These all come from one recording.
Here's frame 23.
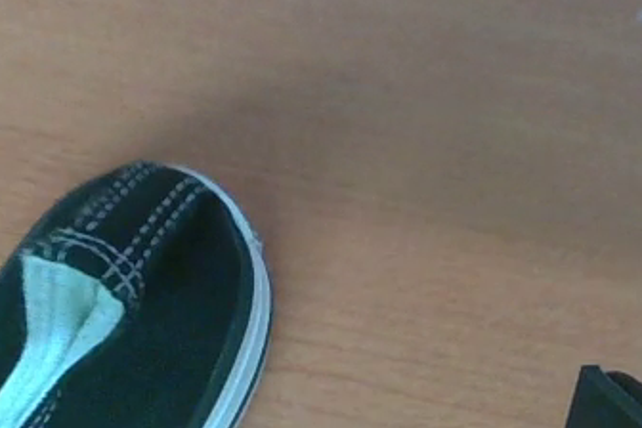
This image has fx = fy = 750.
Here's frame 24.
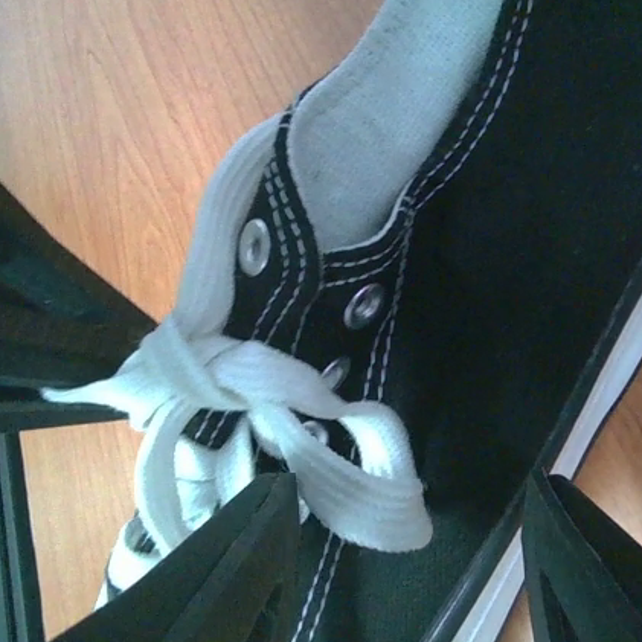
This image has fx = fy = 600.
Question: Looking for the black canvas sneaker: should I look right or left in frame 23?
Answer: left

